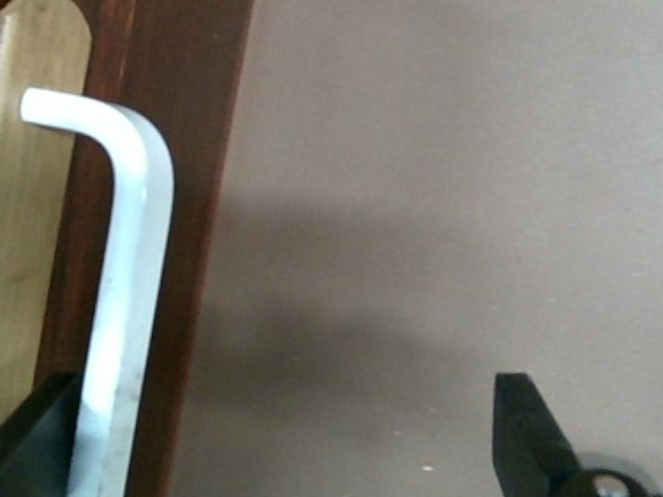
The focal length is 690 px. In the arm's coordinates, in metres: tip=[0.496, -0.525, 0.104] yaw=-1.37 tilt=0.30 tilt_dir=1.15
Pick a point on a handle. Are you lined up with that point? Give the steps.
Handle: pixel (124, 133)
Spot straight below the gripper: (378, 327)
Gap right in the picture ≈ -0.024 m
Gap up in the picture ≈ 0.064 m
Picture right, in the arm's axes = (cos(yaw), sin(yaw)) = (cos(-1.37), sin(-1.37)) = (0.199, -0.980)
Picture up, in the arm's axes = (-sin(yaw), cos(yaw)) = (0.980, 0.199)
Move = gap right * picture right + gap up * picture up = -0.024 * (0.199, -0.980) + 0.064 * (0.980, 0.199) = (0.058, 0.036) m
Target = tip + move = (0.496, -0.525) + (0.058, 0.036) = (0.554, -0.489) m
Distance to move = sqrt(0.058^2 + 0.036^2) = 0.068 m
Lined up (within 0.02 m)? 0.068 >= 0.02, so no
